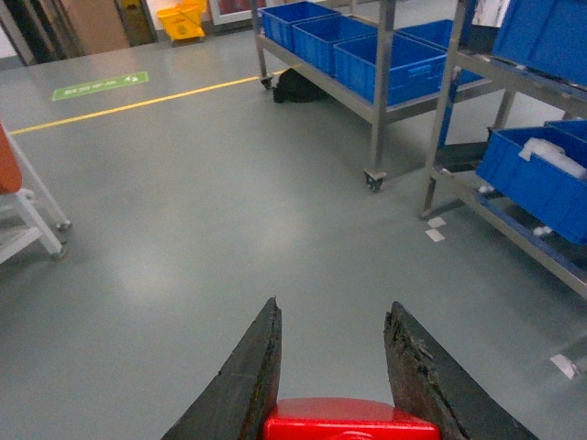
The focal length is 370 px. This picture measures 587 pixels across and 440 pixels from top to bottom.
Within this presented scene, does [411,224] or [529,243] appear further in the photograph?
[411,224]

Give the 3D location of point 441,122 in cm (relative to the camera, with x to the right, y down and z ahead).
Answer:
(49.0, -36.8, 125.8)

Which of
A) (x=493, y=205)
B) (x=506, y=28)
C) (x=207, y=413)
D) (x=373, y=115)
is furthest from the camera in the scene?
(x=373, y=115)

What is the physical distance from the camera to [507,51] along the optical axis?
101.4 centimetres

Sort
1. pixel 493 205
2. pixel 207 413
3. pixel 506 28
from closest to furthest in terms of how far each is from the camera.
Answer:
pixel 207 413, pixel 506 28, pixel 493 205

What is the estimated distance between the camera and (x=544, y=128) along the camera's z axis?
1327mm

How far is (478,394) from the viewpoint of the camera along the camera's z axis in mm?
68

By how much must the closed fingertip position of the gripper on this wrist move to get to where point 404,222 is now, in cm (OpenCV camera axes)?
(43.5, -5.1, 145.5)

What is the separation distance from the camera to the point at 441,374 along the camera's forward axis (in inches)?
2.82

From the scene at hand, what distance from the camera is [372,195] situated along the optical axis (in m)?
1.700

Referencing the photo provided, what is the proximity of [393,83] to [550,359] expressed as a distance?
3.591 ft

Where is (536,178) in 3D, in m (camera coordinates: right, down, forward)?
(0.731, -0.157, 1.124)

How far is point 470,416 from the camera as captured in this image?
63 mm

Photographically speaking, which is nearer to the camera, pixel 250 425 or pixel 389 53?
pixel 250 425

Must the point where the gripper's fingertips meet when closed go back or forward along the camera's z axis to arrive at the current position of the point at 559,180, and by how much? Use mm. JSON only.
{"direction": "forward", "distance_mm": 959}

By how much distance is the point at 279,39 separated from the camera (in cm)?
223.7

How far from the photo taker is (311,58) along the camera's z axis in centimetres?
193.9

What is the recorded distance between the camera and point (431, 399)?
0.071 meters

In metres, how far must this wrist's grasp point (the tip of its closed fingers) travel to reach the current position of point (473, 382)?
0.040

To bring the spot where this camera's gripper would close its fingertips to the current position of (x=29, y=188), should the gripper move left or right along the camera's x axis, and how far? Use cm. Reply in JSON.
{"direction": "left", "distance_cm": 117.3}

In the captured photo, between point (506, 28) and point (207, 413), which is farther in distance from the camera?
point (506, 28)

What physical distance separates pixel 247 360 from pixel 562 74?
1130 mm

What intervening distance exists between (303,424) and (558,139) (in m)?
1.634

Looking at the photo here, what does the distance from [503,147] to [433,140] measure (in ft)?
0.743

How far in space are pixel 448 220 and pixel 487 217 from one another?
348mm

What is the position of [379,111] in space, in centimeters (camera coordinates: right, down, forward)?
(31.8, -46.8, 145.2)

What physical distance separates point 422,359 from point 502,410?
1.6 cm
